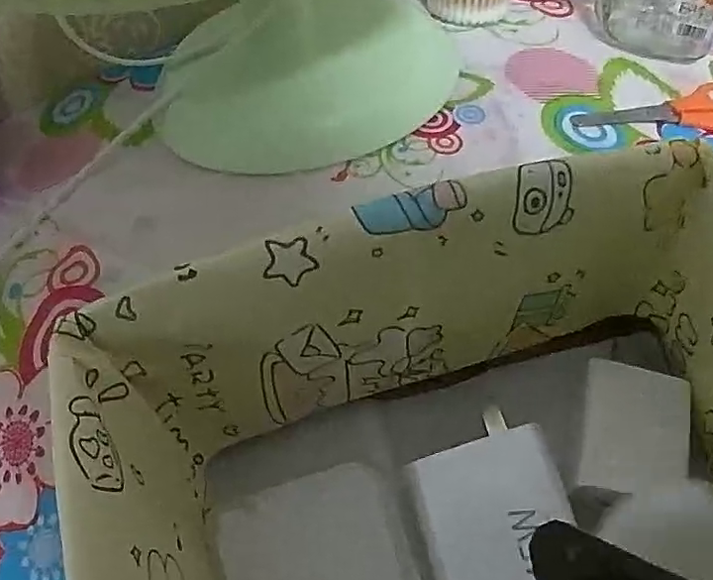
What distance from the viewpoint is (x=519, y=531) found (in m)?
0.160

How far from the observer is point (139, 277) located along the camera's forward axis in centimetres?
27.2

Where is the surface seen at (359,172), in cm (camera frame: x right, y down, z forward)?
(0.1, -5.8, 29.2)

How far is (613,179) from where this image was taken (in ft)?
0.499

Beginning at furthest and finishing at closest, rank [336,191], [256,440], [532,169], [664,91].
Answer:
[664,91] → [336,191] → [256,440] → [532,169]

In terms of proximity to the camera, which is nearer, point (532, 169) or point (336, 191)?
point (532, 169)

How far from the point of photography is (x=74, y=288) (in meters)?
0.274

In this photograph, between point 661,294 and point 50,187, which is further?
point 50,187

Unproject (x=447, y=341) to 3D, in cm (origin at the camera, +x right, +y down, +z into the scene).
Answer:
(2.8, 1.6, 18.7)

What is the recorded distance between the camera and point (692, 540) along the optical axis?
0.147 m

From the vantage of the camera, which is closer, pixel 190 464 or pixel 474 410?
pixel 190 464

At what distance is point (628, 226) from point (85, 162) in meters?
0.291

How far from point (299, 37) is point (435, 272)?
0.200 meters

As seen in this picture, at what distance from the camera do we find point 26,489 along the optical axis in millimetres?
219

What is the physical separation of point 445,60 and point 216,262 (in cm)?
23.8

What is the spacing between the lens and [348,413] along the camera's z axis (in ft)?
0.692

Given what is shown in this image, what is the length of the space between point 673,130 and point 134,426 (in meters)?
0.305

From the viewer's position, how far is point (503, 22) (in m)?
0.366

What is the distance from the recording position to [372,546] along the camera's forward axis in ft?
0.512

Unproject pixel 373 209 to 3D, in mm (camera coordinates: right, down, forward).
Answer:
(4, -20, 147)

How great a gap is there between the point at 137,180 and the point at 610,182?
9.58 inches

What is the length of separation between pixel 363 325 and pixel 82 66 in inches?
13.02

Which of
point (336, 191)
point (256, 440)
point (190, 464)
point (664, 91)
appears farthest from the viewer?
point (664, 91)
